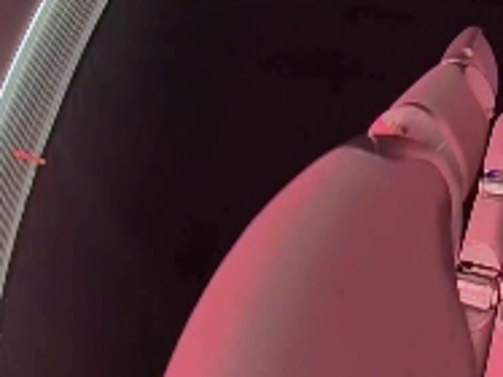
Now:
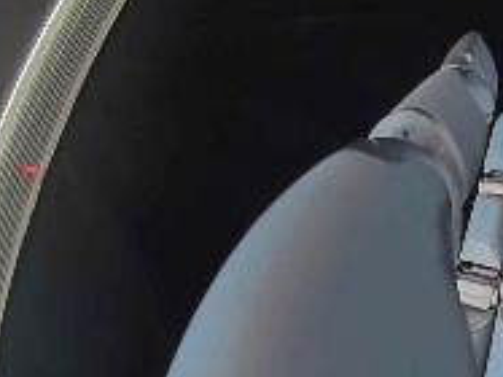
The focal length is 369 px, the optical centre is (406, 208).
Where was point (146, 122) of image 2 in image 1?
[140, 102]
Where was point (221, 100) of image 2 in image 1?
[215, 77]
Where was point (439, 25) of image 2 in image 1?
out of view
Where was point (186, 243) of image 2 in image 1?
[182, 220]
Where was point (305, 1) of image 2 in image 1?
out of view
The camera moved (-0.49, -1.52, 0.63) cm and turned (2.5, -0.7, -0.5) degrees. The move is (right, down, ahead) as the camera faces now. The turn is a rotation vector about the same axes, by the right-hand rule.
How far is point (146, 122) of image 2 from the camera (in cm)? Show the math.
Match in image 1: (140, 102)
Lens distortion: too large to triangulate
Estimated depth ≈ 96.1 cm
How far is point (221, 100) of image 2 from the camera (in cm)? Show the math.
Match in image 1: (215, 77)
Lens distortion: too large to triangulate
Estimated depth ≈ 91.1 cm
